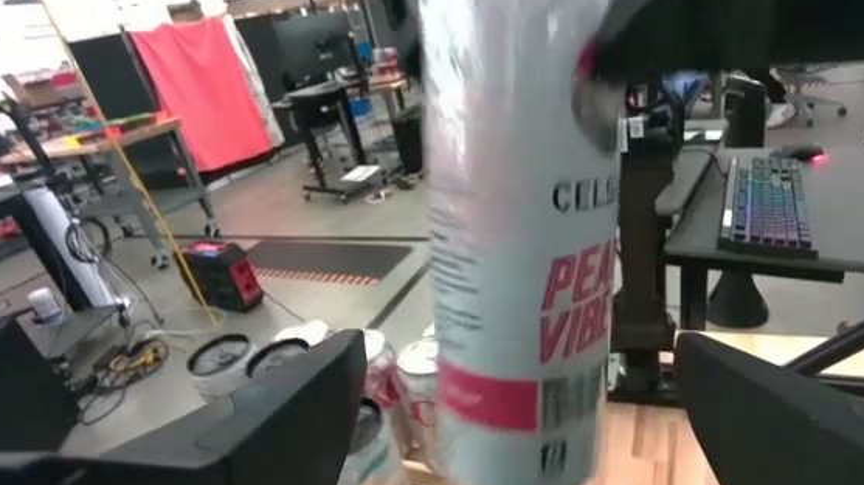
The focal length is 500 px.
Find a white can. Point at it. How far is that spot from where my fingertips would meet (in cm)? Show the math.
Where the fingertips would meet: at (522, 352), depth ≈ 11.0 cm
White can: at (518, 123), depth ≈ 12.5 cm
Forward = object depth - fingertip depth = 12.5 - 11.0 = 1.5 cm
Right of the fingertips ≈ 0.1 cm
Down from the fingertips ≈ -5.4 cm
Distance = sqrt(forward^2 + right^2 + down^2) = sqrt(1.5^2 + 0.1^2 + (-5.4)^2) = 5.6 cm
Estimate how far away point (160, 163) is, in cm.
396.3
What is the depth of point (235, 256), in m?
2.81
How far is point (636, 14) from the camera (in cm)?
12.5
